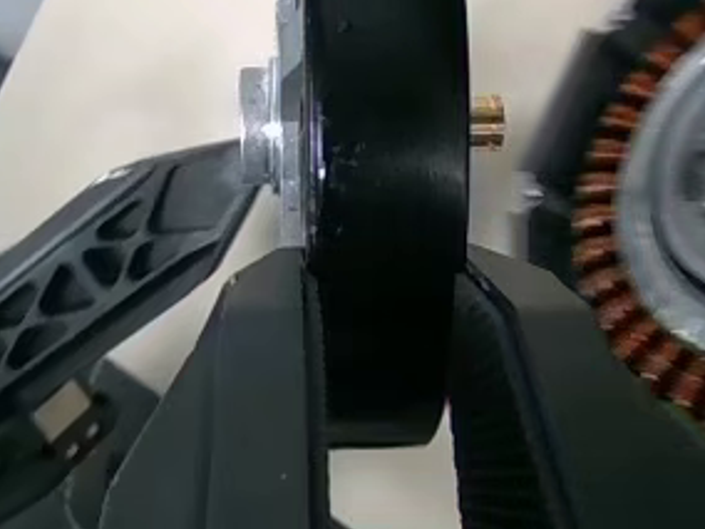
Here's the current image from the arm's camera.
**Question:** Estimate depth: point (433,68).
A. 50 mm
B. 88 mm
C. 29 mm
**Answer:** B. 88 mm

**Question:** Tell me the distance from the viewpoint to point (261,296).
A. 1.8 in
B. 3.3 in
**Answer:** B. 3.3 in

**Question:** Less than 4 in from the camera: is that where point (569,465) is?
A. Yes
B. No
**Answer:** A. Yes

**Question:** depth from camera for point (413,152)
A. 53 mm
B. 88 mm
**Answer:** B. 88 mm

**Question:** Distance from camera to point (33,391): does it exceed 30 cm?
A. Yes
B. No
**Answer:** B. No

